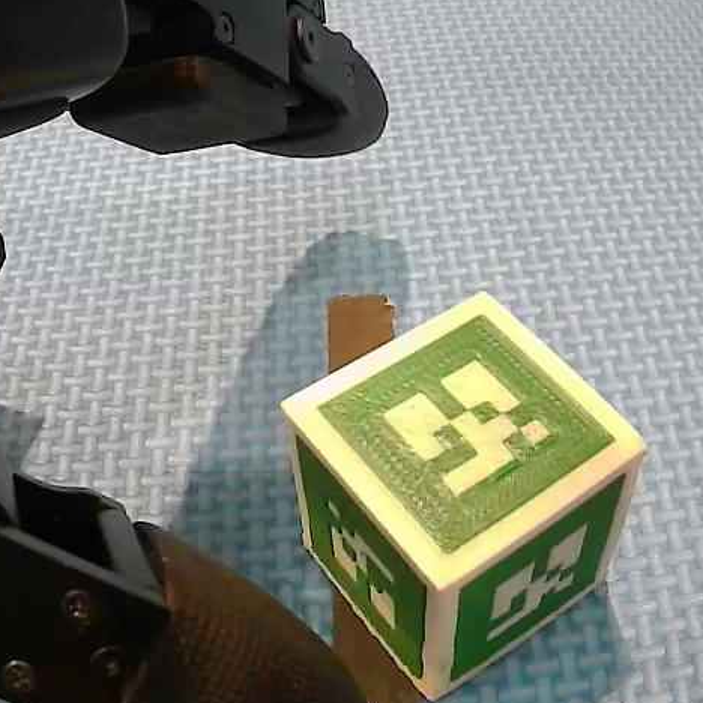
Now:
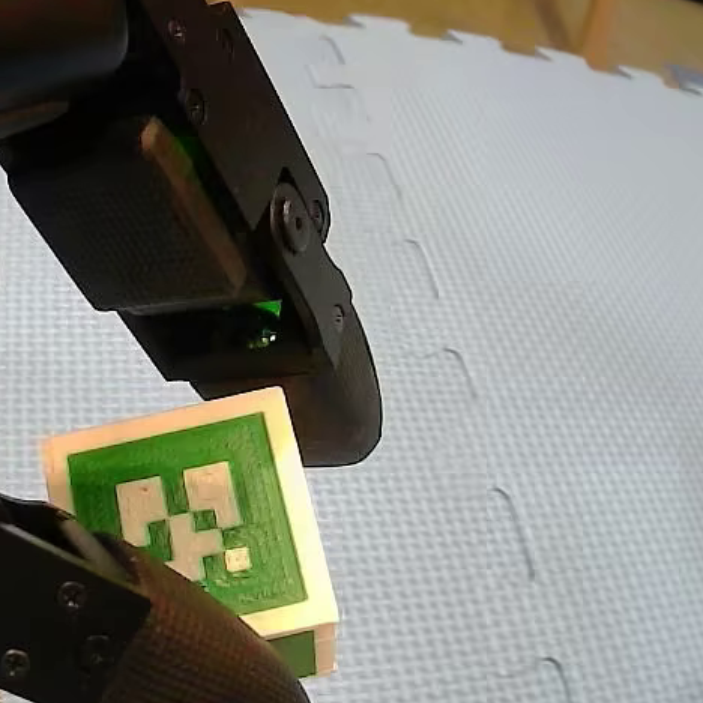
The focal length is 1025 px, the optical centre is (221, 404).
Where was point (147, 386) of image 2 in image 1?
[500, 74]
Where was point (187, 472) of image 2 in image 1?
moved
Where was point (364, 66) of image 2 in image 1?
out of view
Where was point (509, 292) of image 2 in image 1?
out of view
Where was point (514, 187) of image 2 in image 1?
out of view
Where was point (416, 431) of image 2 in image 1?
out of view
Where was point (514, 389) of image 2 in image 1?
out of view
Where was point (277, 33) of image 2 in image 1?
out of view
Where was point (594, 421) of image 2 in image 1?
out of view
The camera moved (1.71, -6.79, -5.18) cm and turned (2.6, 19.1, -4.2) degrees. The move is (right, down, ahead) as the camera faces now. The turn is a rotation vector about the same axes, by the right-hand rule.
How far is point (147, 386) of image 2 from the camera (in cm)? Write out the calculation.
Same point in image 1: (500, 74)
Lens distortion: too large to triangulate
Depth by eye ≈ 31.4 cm
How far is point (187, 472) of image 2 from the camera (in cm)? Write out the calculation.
Same point in image 1: it moved, so can't triangulate
Depth by eye ≈ 12.9 cm
